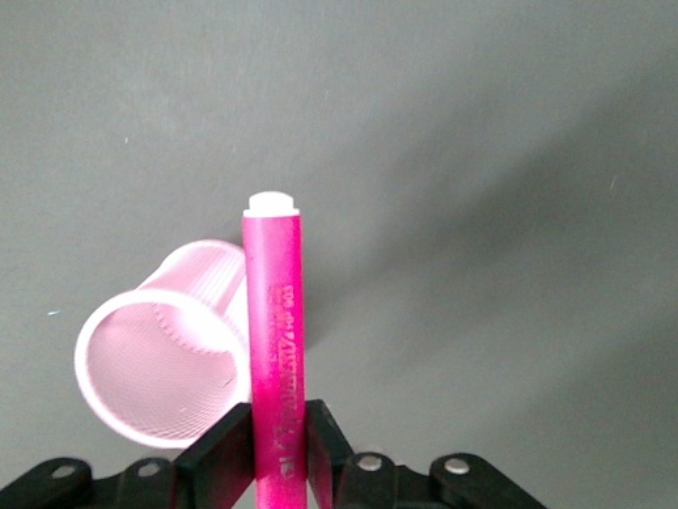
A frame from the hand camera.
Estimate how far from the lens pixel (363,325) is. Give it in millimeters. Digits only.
343
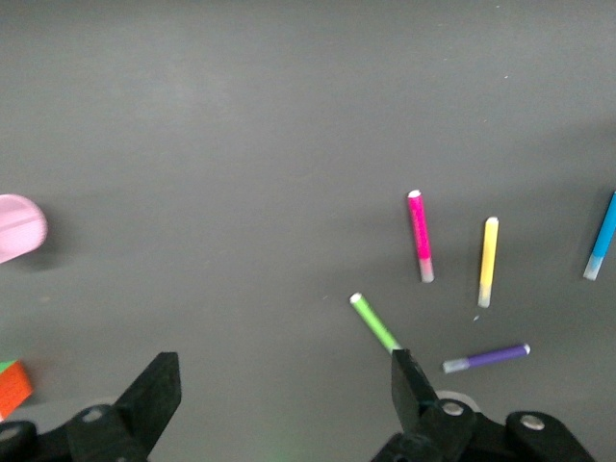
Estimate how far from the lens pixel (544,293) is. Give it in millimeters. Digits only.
559
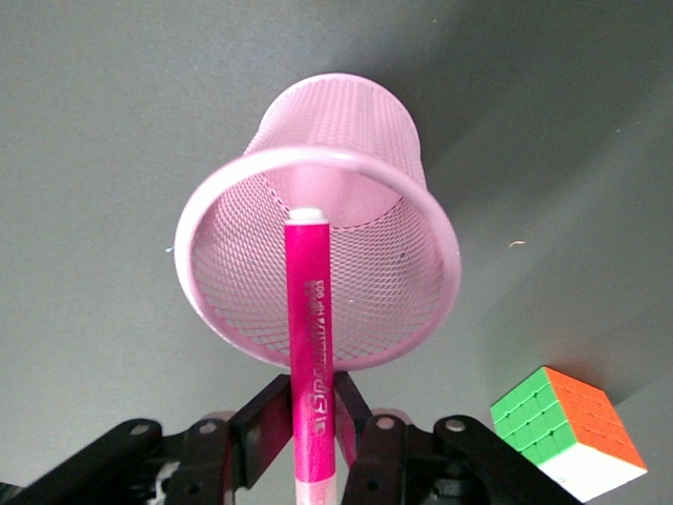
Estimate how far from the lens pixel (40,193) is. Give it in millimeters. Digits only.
227
